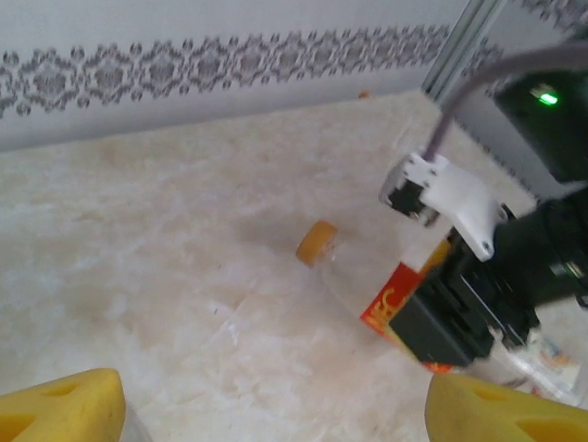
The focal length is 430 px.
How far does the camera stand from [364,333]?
16.67 inches

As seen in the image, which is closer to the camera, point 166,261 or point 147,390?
point 147,390

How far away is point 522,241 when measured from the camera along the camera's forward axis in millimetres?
252

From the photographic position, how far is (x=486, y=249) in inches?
10.28

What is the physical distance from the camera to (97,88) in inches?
18.17

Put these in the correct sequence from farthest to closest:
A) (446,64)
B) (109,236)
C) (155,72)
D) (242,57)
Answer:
(446,64), (242,57), (155,72), (109,236)

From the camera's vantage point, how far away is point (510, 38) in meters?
0.692

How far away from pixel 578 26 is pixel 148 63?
58.1 centimetres

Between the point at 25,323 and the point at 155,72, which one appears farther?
the point at 155,72

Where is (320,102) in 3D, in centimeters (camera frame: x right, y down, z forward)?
(4.1, -18.6, 68.6)

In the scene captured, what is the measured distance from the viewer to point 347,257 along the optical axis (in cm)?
48.0

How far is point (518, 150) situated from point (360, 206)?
355 millimetres

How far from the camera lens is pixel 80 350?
33.7 centimetres

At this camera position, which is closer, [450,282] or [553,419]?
[553,419]

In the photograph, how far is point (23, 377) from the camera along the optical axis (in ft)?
1.024

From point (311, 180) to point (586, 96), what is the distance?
36.5 cm

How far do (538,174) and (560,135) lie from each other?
22.21 inches

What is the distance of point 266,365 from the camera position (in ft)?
1.227

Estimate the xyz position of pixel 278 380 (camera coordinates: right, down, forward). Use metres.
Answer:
(-0.013, 0.139, 0.368)

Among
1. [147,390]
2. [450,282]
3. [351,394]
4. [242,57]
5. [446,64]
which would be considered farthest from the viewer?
[446,64]

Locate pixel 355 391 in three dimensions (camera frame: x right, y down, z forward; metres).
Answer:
(0.056, 0.153, 0.382)

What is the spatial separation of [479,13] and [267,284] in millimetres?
578

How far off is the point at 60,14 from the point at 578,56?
41.0 centimetres
